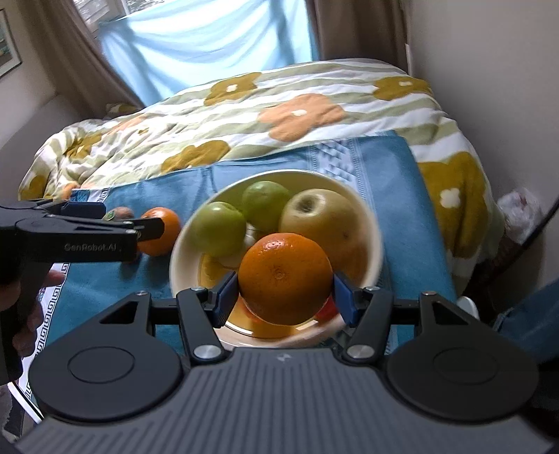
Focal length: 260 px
### how far away is point (x=398, y=87) from the camera in this shot
(Unit: millimetres) Tell me briefly.
Somewhere near 810 mm.

### Am I right that point (x=179, y=302) is closer to the camera than point (x=350, y=225), or not?
yes

### How much farther from the camera is point (x=432, y=164) than point (x=319, y=344)? (Unit: millimetres) Tell me briefly.
Estimated 344 mm.

### Estimate the distance between the camera and point (x=485, y=255). (Unit: millimetres) Tell me briefly.
Estimated at 536 mm.

### What is the depth value of point (x=223, y=199)? (Unit: millimetres) Tell me briefly.
About 302 mm from the camera.

